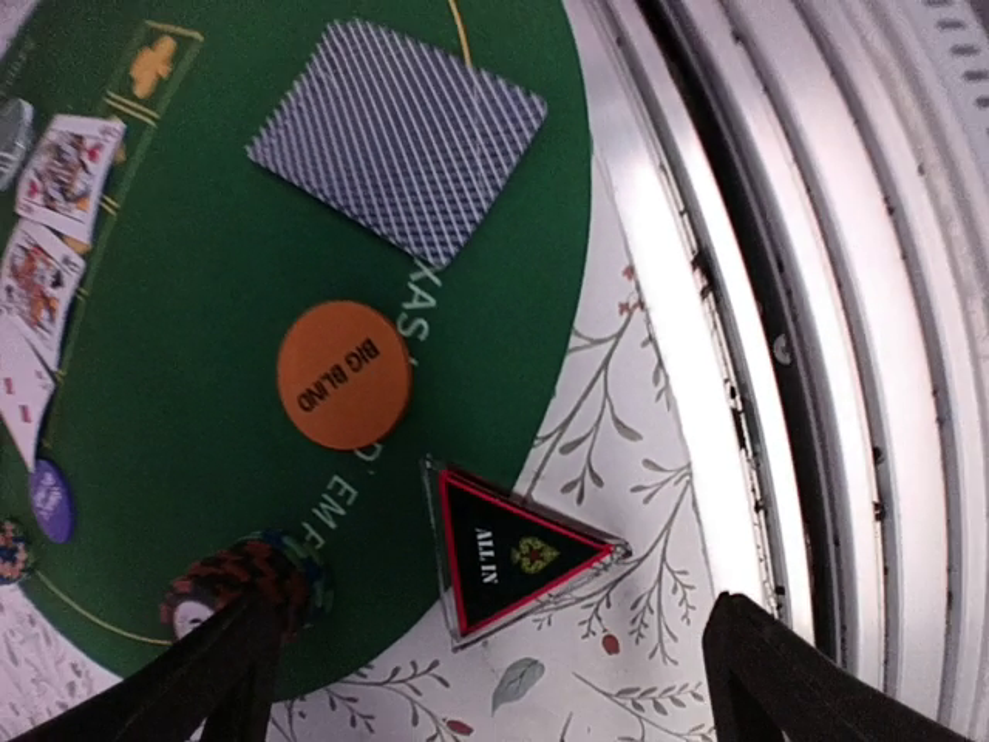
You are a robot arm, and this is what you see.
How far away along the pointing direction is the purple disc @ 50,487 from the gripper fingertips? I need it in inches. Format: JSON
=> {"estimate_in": 3.8}
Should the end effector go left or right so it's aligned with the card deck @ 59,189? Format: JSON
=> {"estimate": "left"}
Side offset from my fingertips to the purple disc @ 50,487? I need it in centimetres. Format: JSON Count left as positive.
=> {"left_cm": 23.6}
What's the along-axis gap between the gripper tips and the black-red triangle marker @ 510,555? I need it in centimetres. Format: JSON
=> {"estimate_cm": 5.3}
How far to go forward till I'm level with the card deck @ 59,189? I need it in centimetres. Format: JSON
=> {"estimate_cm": 15.9}
